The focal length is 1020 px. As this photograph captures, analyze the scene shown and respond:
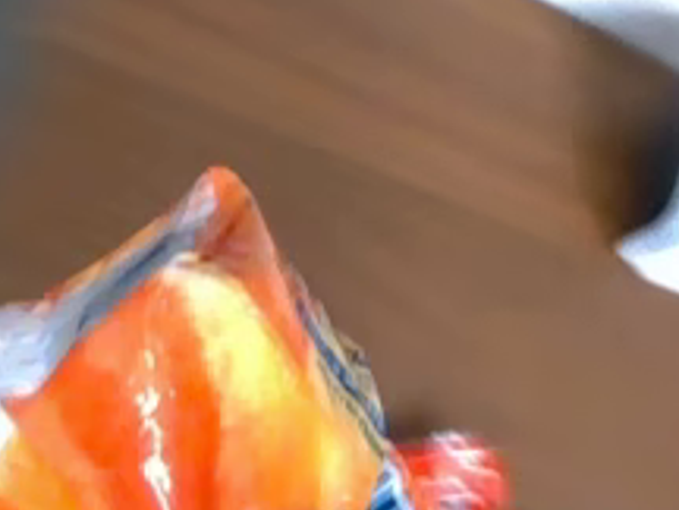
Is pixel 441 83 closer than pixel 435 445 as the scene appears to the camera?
No

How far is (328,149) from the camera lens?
0.56m

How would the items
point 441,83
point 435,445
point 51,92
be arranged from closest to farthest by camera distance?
point 51,92
point 435,445
point 441,83

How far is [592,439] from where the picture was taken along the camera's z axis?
61.0cm

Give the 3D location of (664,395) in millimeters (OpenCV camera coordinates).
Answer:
(197, 85, 641)

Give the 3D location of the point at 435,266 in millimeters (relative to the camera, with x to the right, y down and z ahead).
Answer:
(53, 6, 581)

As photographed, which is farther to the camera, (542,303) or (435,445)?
(542,303)

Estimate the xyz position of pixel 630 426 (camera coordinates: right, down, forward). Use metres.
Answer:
(0.172, 0.102, 0.626)

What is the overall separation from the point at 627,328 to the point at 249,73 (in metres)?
0.28

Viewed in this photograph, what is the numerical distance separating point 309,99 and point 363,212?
69 millimetres

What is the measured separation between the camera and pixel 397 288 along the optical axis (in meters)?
0.57

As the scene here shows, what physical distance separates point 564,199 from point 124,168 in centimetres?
27.5

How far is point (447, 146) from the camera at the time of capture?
0.60 meters

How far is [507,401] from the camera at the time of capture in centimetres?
58.8

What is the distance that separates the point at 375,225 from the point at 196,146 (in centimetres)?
11.0

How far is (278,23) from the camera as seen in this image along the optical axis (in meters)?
0.56

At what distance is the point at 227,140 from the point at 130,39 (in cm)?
7.2

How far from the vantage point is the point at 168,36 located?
0.53 meters

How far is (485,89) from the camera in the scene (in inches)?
24.38

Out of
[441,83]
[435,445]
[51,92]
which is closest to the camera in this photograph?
[51,92]

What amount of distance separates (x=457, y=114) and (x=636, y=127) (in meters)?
0.14

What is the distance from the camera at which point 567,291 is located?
621 millimetres
